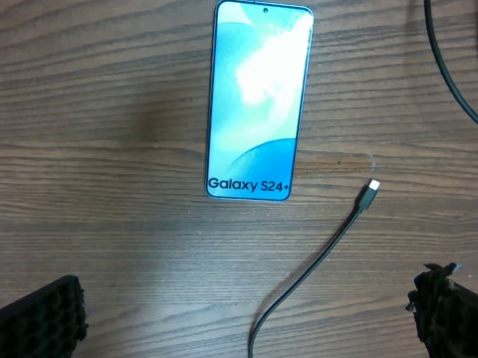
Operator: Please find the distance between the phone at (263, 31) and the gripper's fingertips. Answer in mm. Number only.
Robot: 213
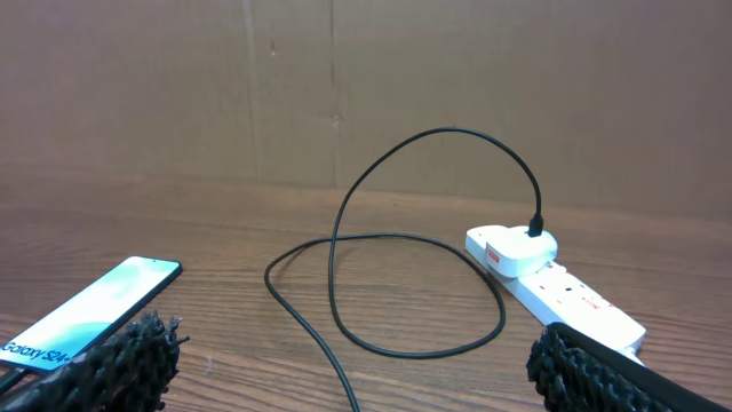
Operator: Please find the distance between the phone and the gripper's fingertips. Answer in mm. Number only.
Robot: 373
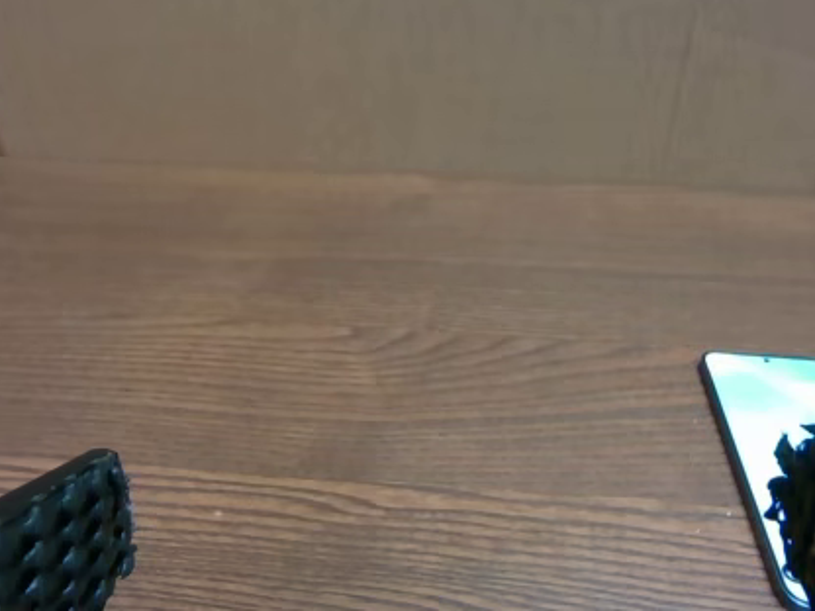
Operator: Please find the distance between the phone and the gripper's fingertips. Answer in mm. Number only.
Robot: 314
